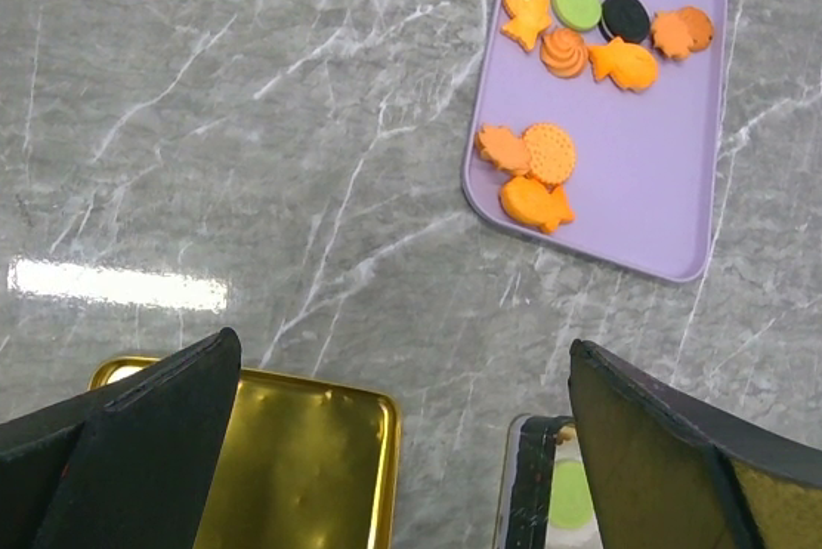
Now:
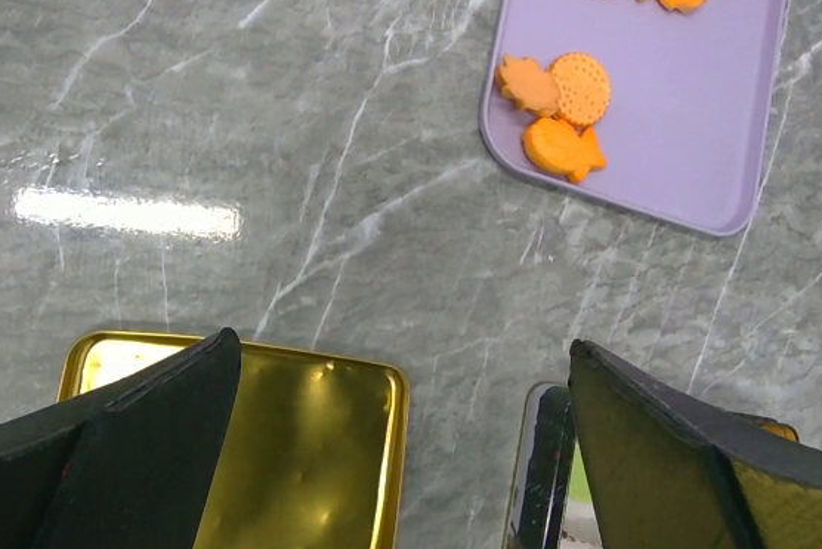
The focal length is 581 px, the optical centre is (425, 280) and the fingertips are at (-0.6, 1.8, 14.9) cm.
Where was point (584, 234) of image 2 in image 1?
[557, 280]
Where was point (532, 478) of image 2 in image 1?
[516, 503]
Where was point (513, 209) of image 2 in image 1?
[493, 257]
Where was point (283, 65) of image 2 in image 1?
[291, 130]
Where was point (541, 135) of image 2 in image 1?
[516, 191]
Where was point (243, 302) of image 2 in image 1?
[250, 335]
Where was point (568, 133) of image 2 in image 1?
[540, 191]
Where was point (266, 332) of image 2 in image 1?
[270, 363]
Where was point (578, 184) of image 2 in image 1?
[550, 234]
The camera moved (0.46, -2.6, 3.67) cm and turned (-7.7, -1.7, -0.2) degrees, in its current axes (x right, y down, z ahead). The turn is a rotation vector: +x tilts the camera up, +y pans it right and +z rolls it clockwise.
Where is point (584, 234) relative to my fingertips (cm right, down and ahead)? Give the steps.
Match in image 1: (557, 280)
Lens distortion: small
Without the rotation = (557, 280) rotated by (7.7, 1.7, 0.2) degrees = (577, 202)
Disparity in y = 202 − 234 = -32 px
Pixels from centre = 202 − 280 = -78 px
Depth = (focal length × move down − pixels from centre × move ahead) ÷ disparity = (581 × (-2.6) − (-78) × 3.67) ÷ (-32) = (-1510.6 − (-286.26)) ÷ (-32) = -1224.34 ÷ (-32) = 38.3 cm
Right of the camera = (x − centre x) × depth ÷ focal length = (584 − 425) × 38.3 ÷ 581 = 10.5 cm
Down from the camera = (y − centre y) × depth ÷ focal length = (234 − 280) × 38.3 ÷ 581 = -3.0 cm
Offset = (right, down, depth) − fingertips = (10.5, -3.0, 38.3) − (-0.6, 1.8, 14.9) = (11.1, -4.8, 23.4) cm
Between the fingers? no
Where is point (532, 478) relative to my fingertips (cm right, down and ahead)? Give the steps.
Match in image 1: (516, 503)
Lens distortion: small
Without the rotation = (516, 503) rotated by (7.7, 1.7, 0.2) degrees = (529, 419)
Disparity in y = 419 − 478 = -59 px
Pixels from centre = 419 − 280 = 139 px
Depth = (focal length × move down − pixels from centre × move ahead) ÷ disparity = (581 × (-2.6) − 139 × 3.67) ÷ (-59) = (-1510.6 − 510.13) ÷ (-59) = -2020.73 ÷ (-59) = 34.2 cm
Right of the camera = (x − centre x) × depth ÷ focal length = (532 − 425) × 34.2 ÷ 581 = 6.3 cm
Down from the camera = (y − centre y) × depth ÷ focal length = (478 − 280) × 34.2 ÷ 581 = 11.7 cm
Offset = (right, down, depth) − fingertips = (6.3, 11.7, 34.2) − (-0.6, 1.8, 14.9) = (6.9, 9.9, 19.3) cm
Between the fingers? no
